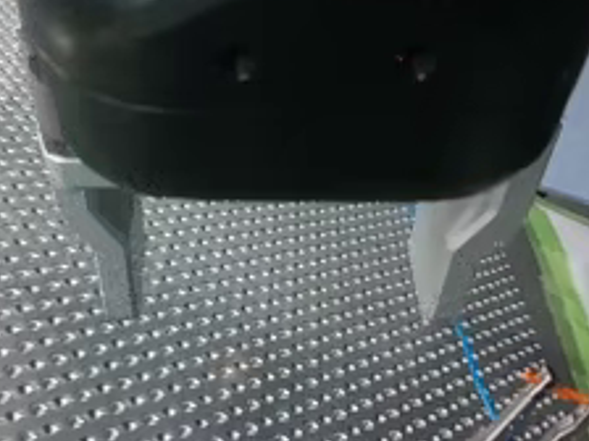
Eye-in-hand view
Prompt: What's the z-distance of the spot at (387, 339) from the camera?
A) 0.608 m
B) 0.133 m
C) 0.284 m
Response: A

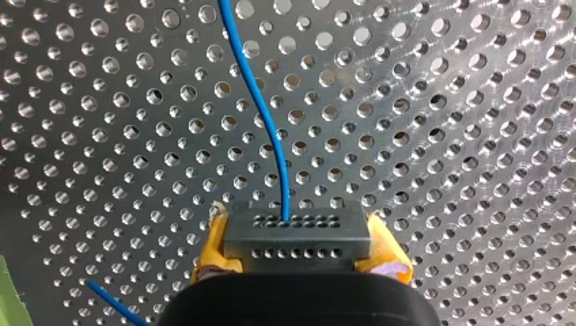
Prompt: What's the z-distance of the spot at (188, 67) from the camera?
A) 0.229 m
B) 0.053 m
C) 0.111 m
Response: A

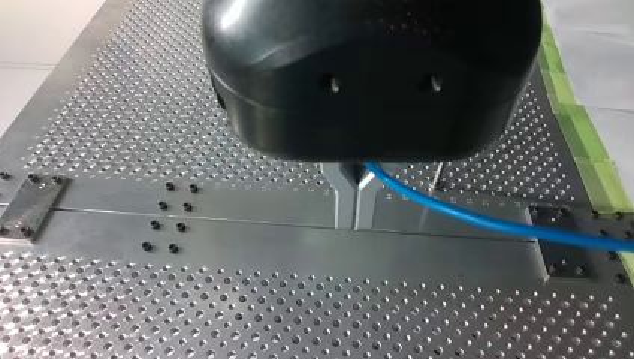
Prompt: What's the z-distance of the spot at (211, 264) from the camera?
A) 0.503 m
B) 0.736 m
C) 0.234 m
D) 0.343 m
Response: A

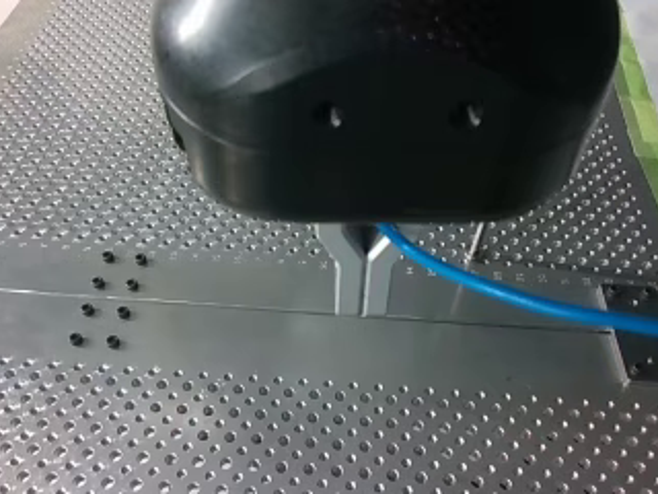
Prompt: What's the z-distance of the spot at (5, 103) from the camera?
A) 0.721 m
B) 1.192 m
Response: A

